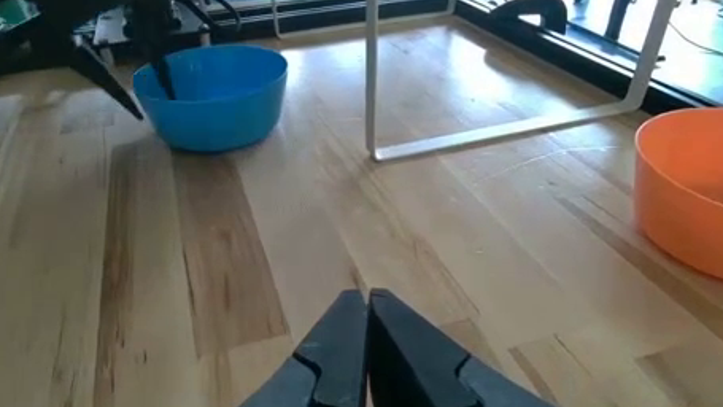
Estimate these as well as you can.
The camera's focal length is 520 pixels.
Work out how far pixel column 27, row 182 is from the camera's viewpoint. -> 35.5cm.
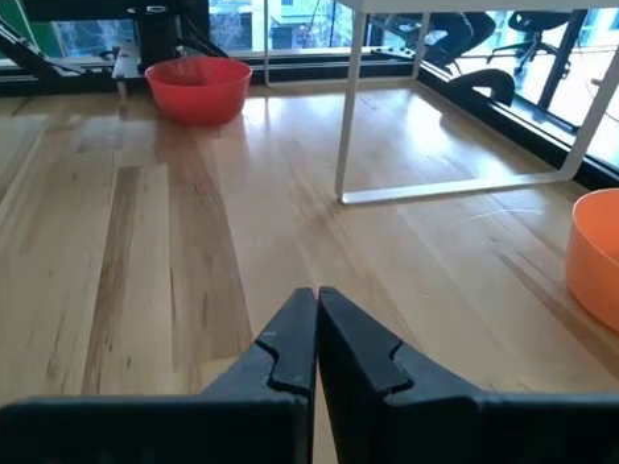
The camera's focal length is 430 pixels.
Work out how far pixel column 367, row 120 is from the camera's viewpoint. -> 51.1cm.
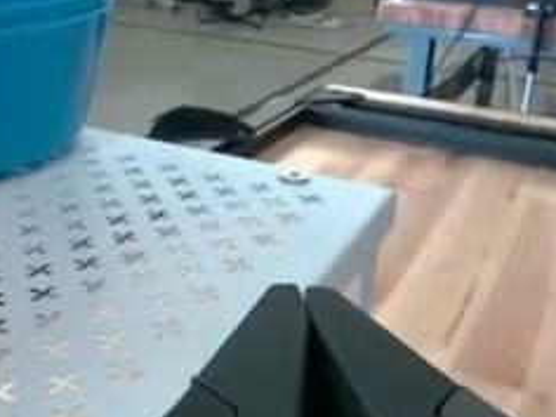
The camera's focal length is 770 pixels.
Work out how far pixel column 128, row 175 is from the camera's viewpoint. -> 23.4cm.
